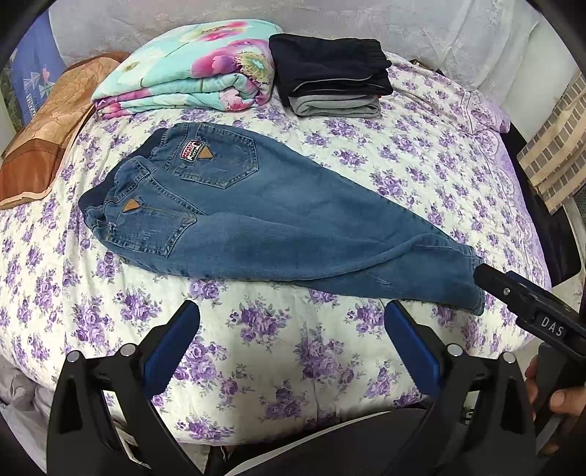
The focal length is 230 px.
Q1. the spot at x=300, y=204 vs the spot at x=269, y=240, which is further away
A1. The spot at x=300, y=204 is further.

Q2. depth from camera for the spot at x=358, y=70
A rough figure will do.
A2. About 35 cm.

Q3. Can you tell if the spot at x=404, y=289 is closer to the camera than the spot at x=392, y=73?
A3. yes

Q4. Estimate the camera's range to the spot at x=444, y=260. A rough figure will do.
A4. It's about 29 cm away.

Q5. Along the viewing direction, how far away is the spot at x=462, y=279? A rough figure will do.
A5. Somewhere near 28 cm.

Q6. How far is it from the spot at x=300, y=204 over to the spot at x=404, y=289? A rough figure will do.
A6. I get 19 cm.

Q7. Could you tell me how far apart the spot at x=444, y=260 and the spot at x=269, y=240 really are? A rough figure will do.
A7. approx 27 cm

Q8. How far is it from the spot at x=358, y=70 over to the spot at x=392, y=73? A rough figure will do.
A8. roughly 31 cm

